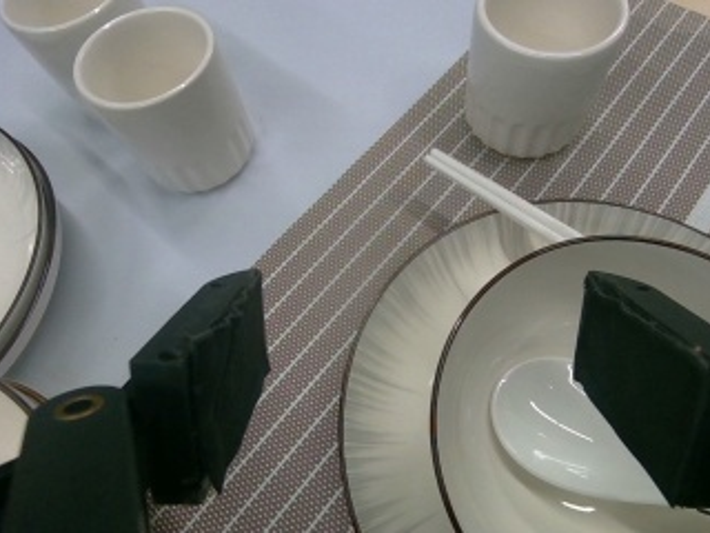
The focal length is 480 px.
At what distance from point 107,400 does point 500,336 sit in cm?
12.9

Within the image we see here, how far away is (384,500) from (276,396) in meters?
0.07

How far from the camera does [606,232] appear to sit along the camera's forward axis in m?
0.20

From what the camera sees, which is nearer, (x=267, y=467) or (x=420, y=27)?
(x=267, y=467)

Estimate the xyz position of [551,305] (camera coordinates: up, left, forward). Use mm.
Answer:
(-14, -68, 164)

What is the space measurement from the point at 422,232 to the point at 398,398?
8.5cm

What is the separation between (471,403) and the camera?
0.541ft

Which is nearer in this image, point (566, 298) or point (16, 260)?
point (566, 298)

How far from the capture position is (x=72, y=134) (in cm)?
29.3

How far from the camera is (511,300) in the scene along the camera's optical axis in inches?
6.08

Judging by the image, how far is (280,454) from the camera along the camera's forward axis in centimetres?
20.2

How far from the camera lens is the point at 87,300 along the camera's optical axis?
24.3 cm

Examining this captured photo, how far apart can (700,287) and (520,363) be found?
63 mm

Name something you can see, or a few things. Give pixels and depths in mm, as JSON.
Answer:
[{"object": "striped placemat", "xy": [371, 256], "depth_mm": 236}, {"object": "pale table", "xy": [351, 67], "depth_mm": 292}, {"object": "cup", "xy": [544, 67], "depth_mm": 191}, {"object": "bowl", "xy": [526, 323], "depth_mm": 167}, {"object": "spoon", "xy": [573, 427], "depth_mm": 160}, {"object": "plate", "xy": [396, 367], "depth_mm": 196}]

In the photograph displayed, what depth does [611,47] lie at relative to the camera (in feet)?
0.62

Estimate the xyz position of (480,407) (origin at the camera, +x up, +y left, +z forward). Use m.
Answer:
(-0.050, -0.045, 0.169)

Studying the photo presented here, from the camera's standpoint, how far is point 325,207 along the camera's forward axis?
251 millimetres

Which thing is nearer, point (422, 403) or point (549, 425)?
point (549, 425)
